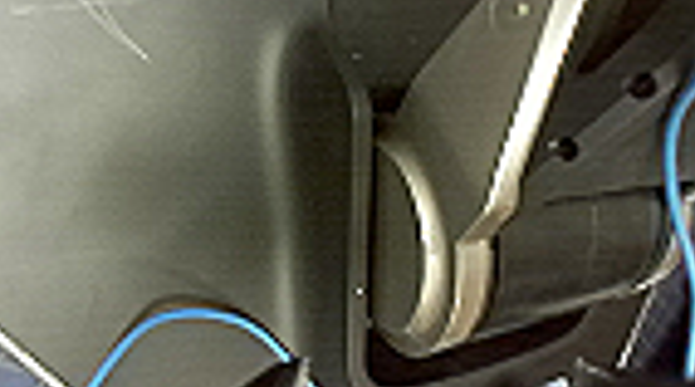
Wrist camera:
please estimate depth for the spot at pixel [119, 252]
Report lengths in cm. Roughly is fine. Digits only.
22

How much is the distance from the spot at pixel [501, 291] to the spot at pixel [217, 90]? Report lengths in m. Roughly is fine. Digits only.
0.17

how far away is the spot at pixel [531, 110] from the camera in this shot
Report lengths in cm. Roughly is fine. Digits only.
16

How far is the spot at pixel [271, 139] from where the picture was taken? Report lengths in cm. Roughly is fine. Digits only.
24

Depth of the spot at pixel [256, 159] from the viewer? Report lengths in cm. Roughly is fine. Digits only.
24

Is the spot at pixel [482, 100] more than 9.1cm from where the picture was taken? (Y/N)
Y.

